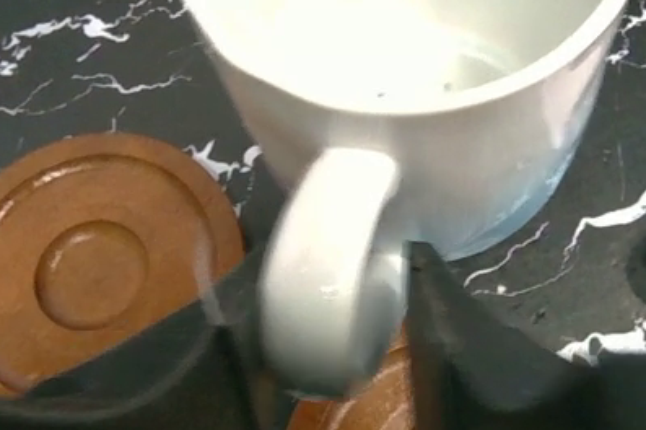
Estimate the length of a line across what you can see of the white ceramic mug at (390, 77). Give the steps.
True size ≈ 6.8 cm
Endpoints: (240, 113), (617, 24)
Size in pixels = √((617 - 240)² + (113 - 24)²) = 387 px
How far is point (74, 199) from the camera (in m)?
0.260
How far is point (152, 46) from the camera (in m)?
0.298
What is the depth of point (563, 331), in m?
0.254
